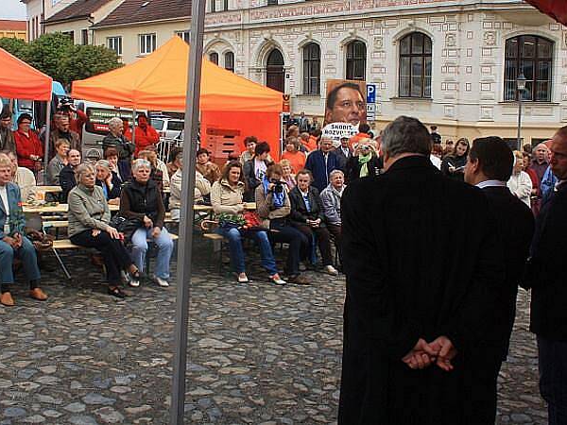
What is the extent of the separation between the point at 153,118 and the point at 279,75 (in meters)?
9.36

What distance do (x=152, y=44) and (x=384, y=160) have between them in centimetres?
4542

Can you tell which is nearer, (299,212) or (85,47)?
(299,212)

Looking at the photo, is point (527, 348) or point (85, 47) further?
point (85, 47)

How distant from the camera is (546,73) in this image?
29.7m

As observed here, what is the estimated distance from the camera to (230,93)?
475 inches

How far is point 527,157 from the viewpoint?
13.3m

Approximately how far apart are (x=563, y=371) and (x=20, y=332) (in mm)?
4549

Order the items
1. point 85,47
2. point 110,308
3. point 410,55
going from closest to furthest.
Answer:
point 110,308 < point 410,55 < point 85,47

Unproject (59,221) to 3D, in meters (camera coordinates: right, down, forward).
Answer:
(-2.52, 0.10, 9.35)

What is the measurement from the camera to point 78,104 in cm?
2685

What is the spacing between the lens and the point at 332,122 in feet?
57.1

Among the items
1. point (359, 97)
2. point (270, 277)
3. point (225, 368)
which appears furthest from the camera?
point (359, 97)

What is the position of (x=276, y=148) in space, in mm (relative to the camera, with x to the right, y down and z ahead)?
(-135, -1221, 15741)

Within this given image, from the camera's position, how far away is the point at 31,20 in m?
64.0

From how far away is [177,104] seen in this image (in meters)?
11.8

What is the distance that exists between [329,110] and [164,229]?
9128 millimetres

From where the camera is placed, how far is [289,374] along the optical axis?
5951 millimetres

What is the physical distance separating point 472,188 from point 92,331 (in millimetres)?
4544

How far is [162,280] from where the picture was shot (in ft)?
29.0

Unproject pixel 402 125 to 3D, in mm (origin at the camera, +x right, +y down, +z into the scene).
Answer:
(477, -352, 3290)

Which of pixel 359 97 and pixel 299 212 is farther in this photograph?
pixel 359 97

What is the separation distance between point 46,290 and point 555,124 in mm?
24848
